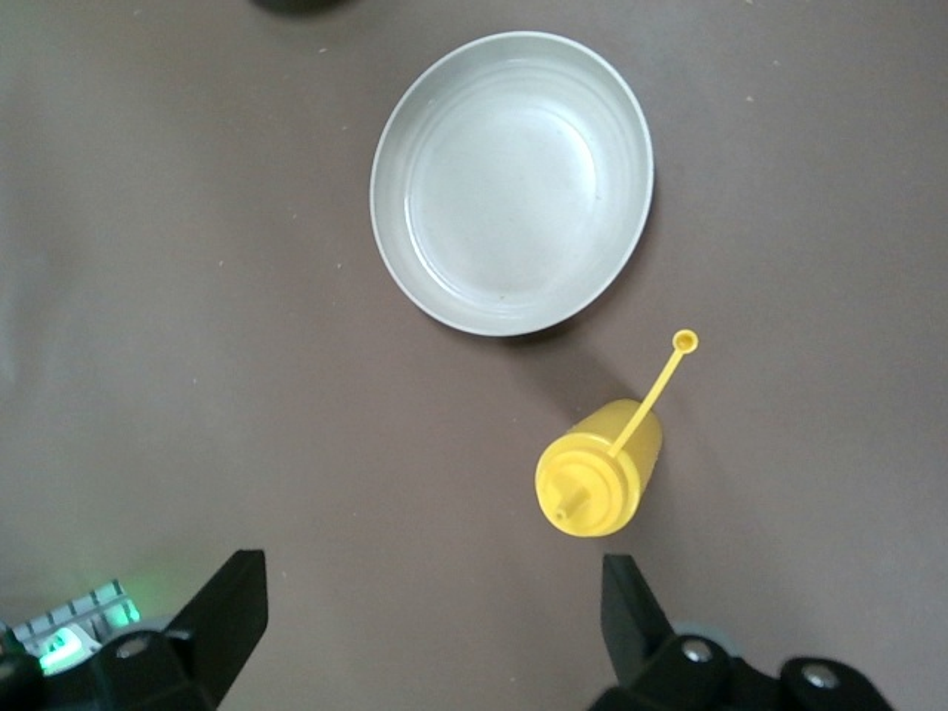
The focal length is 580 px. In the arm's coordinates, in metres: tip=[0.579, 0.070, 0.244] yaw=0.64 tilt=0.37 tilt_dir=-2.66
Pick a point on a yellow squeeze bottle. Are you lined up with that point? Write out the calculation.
Yellow squeeze bottle: at (594, 473)
Spot straight below the gripper: (534, 475)
Error right in the image ≈ 0.029 m
Error up in the image ≈ 0.005 m
Image right, in the arm's axes = (cos(yaw), sin(yaw)) = (cos(0.64), sin(0.64)) = (0.802, 0.597)
Image up, in the arm's axes = (-sin(yaw), cos(yaw)) = (-0.597, 0.802)
Move = error right · image right + error up · image up = 0.029 · (0.802, 0.597) + 0.005 · (-0.597, 0.802) = (0.020, 0.021) m
Target = tip + move = (0.579, 0.070) + (0.020, 0.021) = (0.599, 0.091) m
Length of the move = √(0.020² + 0.021²) = 0.029 m
Lined up (within 0.02 m)? 0.029 ≥ 0.02, so no
